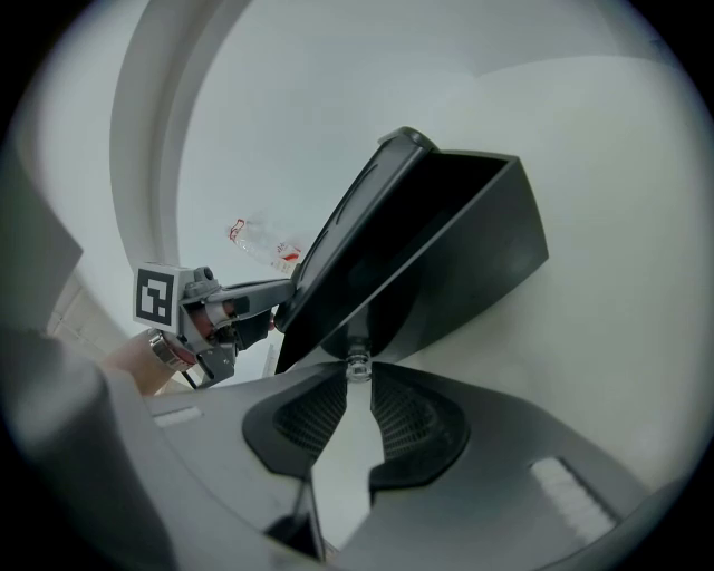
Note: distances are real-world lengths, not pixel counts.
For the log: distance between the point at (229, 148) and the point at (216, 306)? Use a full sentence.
The vector from the point at (229, 148) to the point at (216, 306) has a length of 17.3 in.
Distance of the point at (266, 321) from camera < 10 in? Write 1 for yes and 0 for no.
1
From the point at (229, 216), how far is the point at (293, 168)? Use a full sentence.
The 3D distance between the point at (229, 216) and the point at (293, 168) comes to 10.3 in.
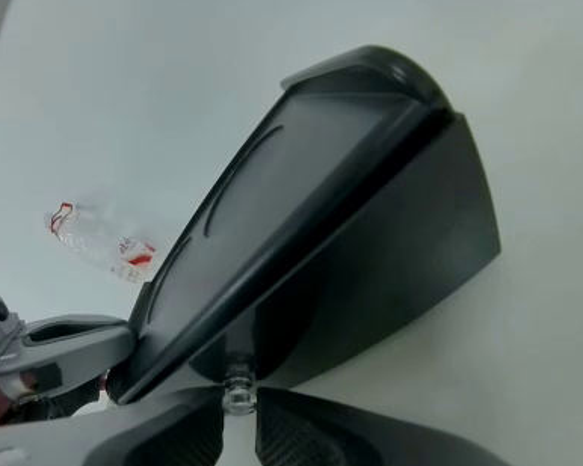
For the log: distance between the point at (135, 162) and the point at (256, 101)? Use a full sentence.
The vector from the point at (135, 162) to the point at (256, 101) has a length of 9.0 in.
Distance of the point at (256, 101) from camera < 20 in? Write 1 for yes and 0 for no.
1
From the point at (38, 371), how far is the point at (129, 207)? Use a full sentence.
The 3D distance between the point at (38, 371) and the point at (129, 207) comes to 15.0 in.
